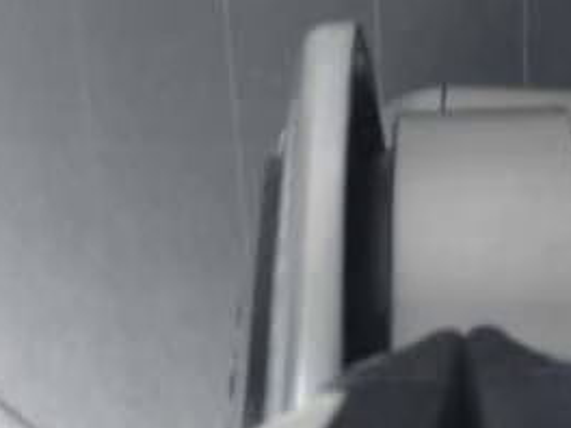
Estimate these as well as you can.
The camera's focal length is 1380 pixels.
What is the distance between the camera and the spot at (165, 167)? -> Approx. 465 mm
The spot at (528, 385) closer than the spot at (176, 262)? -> Yes
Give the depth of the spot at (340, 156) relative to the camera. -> Approx. 219 mm
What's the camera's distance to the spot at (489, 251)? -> Approx. 217 mm
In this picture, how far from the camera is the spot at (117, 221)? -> Approx. 471 mm
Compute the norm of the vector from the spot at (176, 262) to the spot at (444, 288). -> Approx. 266 mm
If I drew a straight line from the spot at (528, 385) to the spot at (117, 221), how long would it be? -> Approx. 380 mm
